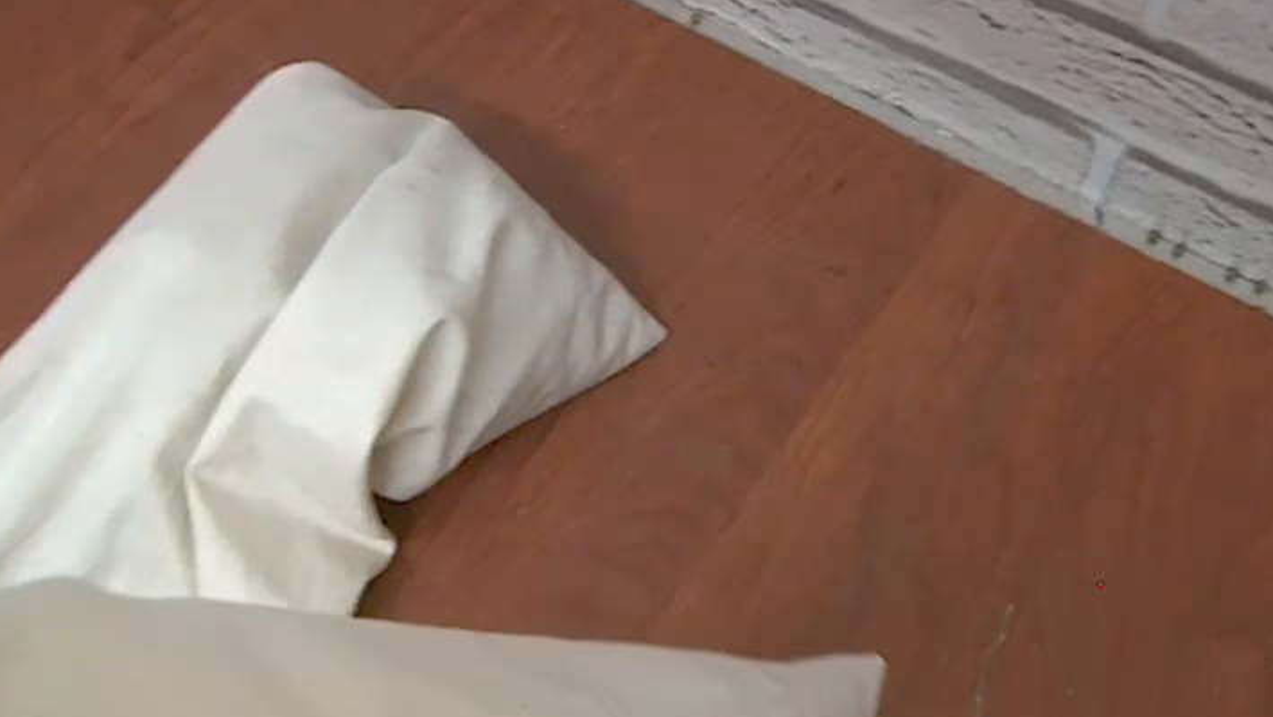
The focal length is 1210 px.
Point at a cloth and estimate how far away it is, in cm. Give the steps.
Location: (338, 304)
Edges: (67, 288), (370, 577)
Size in pixels = sqrt((370 - 67)^2 + (577 - 288)^2) = 419 px
True size ≈ 13.4 cm
Depth = focal length * true size / size in pixels = 1210 * 13.4 / 419 = 38.7 cm
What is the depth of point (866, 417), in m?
0.455
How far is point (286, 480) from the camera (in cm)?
38.7
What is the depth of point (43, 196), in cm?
53.7
